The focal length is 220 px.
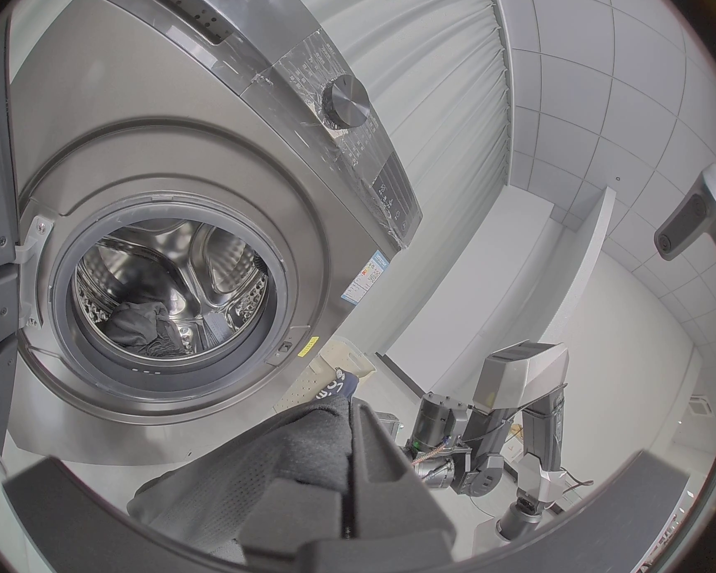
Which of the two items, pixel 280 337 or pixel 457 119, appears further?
pixel 457 119

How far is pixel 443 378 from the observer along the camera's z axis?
90.45 inches

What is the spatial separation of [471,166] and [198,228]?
76.44 inches

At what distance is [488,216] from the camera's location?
241.0cm

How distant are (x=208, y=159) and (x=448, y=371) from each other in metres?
2.677

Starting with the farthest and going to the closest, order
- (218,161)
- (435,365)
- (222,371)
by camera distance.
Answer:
(435,365), (222,371), (218,161)

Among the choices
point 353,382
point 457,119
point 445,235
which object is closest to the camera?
point 353,382

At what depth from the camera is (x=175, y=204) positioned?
0.149 meters

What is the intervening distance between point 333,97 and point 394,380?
242.3 cm

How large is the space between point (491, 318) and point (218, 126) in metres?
2.701

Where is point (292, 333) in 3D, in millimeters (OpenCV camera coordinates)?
(-116, 85, 370)

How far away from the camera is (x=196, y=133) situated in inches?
5.20

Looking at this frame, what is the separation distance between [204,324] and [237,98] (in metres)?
0.555

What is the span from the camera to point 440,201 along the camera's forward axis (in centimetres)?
150.3

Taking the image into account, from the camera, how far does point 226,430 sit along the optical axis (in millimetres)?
390

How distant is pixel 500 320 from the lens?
2.185m

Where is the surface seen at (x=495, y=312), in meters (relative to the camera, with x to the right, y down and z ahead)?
(1.573, 0.289, 2.219)

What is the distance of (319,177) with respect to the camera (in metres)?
0.229

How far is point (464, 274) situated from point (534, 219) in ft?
3.899

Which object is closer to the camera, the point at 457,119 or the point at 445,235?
the point at 457,119

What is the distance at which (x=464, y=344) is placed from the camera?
222.3 cm

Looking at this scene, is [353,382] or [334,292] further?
[353,382]

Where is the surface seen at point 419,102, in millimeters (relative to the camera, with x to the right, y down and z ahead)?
(321, -907, 850)
